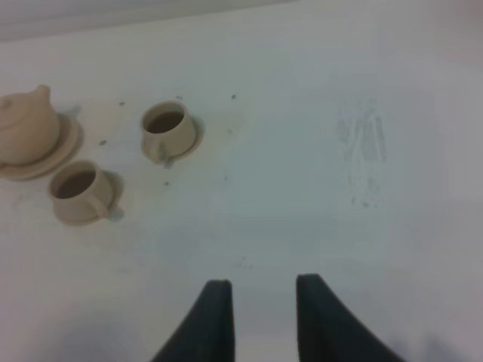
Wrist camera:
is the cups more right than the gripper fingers no
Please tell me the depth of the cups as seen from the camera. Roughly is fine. About 489mm.
